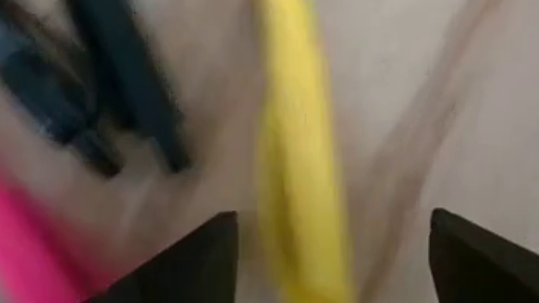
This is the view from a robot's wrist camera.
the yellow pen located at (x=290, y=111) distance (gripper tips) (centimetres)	3
